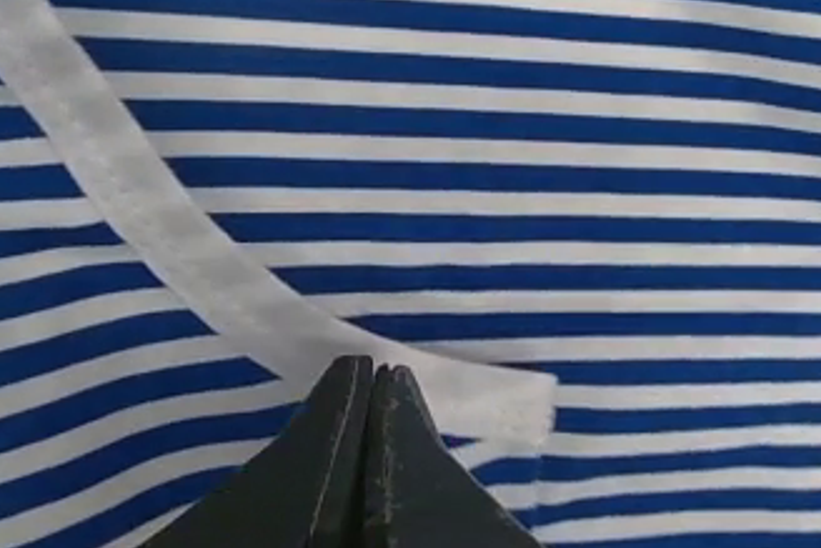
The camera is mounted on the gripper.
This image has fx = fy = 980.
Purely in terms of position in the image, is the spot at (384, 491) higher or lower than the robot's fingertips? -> lower
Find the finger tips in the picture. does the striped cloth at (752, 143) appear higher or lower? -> higher
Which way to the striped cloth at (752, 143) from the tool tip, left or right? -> right
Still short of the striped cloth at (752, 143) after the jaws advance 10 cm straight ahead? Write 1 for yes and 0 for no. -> 0
